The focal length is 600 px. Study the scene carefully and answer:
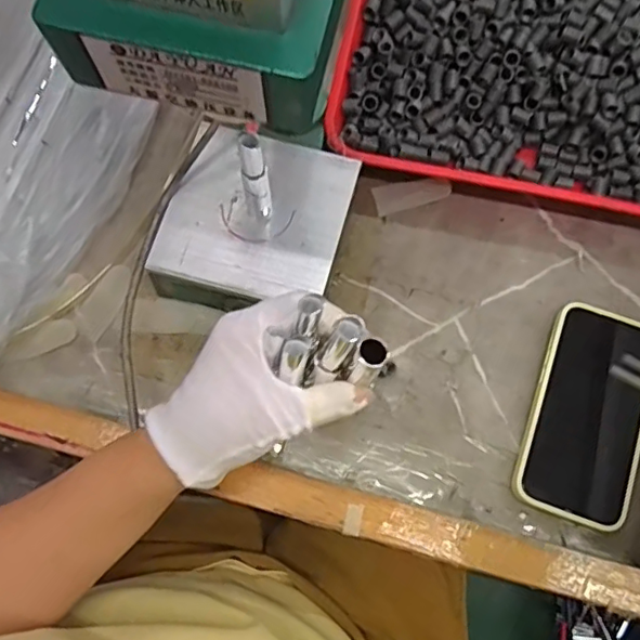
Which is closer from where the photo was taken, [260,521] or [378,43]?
[378,43]

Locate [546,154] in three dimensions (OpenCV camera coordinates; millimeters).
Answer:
(179, -131, 480)

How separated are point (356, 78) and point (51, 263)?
0.267 metres

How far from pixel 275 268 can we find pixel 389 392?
0.121m

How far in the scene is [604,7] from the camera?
0.460 meters

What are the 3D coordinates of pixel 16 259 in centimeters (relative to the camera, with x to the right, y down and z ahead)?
(-20.3, -4.0, 40.9)

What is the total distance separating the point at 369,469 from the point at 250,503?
0.085 m

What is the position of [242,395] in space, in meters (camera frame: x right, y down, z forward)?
(-0.039, 0.038, 0.302)

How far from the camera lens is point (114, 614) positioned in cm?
36.2

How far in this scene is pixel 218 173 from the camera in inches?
16.76

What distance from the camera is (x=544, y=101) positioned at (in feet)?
1.535

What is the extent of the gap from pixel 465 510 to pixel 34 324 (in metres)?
0.329

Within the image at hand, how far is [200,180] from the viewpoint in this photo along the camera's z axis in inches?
16.78

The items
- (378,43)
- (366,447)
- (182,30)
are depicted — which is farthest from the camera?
(378,43)

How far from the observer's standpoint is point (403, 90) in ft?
1.511

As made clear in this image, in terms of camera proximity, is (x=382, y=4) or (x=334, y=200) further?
(x=382, y=4)

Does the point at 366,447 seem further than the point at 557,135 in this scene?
No

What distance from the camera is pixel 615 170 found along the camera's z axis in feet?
1.519

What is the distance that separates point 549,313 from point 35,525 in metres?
0.368

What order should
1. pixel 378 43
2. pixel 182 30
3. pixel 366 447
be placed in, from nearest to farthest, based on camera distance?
pixel 182 30
pixel 366 447
pixel 378 43

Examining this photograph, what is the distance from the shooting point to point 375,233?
47.0 cm

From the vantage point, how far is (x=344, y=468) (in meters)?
0.418

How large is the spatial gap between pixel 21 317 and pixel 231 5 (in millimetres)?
306
